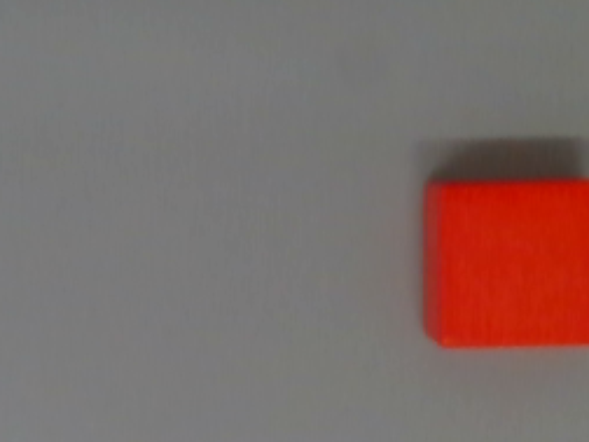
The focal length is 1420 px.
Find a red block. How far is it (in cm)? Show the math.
Pixel: (515, 251)
Edge pixels: (516, 183), (516, 344)
Span in pixels = 344 − 183 = 161 px
Actual span ≈ 4.3 cm
Depth = focal length × actual span ÷ span in pixels = 1420 × 4.3 ÷ 161 = 37.9 cm
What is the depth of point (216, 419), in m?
0.403
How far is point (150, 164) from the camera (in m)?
0.400
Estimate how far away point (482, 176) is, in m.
0.403
